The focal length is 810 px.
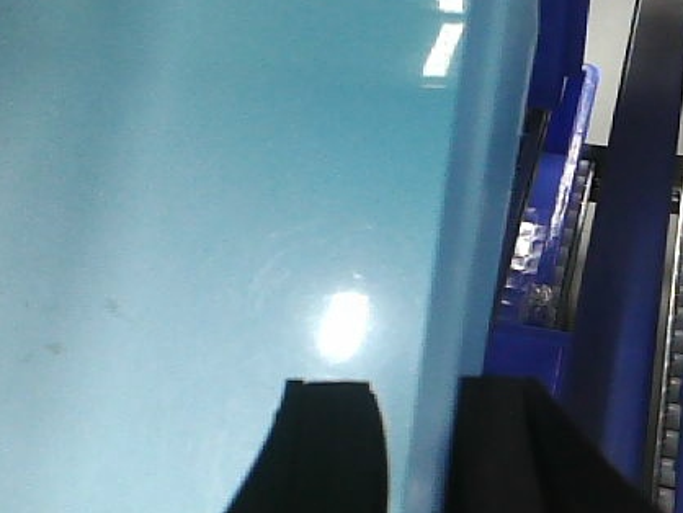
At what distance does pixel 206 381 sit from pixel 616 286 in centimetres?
27.2

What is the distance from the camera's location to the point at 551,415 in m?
0.103

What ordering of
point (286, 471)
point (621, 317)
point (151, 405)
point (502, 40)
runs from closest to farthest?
point (286, 471)
point (502, 40)
point (151, 405)
point (621, 317)

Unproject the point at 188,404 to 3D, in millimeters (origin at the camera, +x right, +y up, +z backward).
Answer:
(-40, -39, -223)

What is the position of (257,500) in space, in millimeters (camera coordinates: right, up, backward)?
(-9, -26, -88)

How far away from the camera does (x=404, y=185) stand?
0.742 feet

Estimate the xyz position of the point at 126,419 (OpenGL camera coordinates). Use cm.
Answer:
(-5.7, -4.3, -22.3)

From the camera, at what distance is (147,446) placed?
223 mm

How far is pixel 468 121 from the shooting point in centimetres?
10.8

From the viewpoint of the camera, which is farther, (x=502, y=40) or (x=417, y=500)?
(x=502, y=40)

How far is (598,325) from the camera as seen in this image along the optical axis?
412mm

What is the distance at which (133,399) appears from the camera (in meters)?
0.223

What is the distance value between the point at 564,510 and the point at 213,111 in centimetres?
16.9

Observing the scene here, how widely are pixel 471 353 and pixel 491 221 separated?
0.069ft

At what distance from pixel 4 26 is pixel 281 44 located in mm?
85

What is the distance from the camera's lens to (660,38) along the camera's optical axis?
1.761 feet

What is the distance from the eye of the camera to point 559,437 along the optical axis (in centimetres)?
9.7

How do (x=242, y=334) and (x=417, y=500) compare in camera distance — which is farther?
(x=242, y=334)

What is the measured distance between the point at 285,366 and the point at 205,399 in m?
0.023

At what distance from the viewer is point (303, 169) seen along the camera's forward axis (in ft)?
0.735

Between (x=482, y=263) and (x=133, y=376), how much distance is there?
13.1cm

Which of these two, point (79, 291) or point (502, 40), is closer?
point (502, 40)

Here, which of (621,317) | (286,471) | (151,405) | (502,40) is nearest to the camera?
(286,471)
